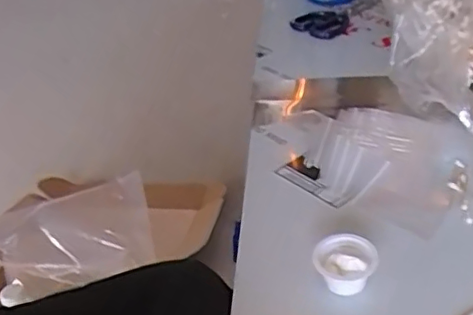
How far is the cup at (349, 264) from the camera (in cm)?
50.8
